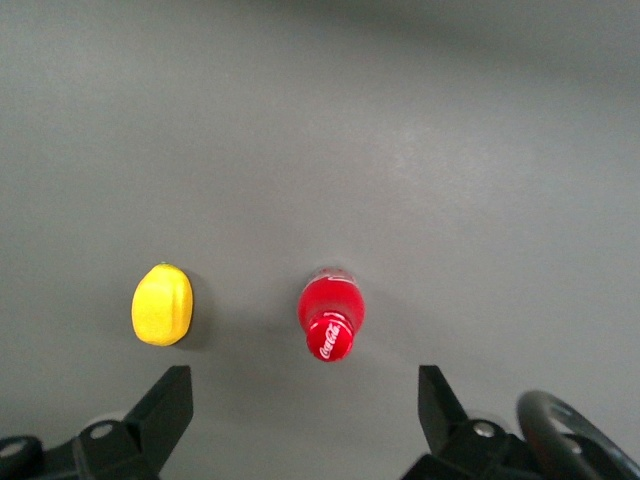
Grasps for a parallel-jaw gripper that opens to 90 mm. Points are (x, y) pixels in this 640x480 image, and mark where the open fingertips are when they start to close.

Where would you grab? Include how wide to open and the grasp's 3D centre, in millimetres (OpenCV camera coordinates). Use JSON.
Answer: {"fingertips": [[290, 317], [368, 314]], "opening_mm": 48, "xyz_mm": [3, 46, 236]}

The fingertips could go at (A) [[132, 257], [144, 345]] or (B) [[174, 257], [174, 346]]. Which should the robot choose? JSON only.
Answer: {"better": "B", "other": "slips"}

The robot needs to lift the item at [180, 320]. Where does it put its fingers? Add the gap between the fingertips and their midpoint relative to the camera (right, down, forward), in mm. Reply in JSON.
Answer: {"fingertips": [[125, 297], [212, 307]], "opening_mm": 88, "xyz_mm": [-155, 62, 383]}

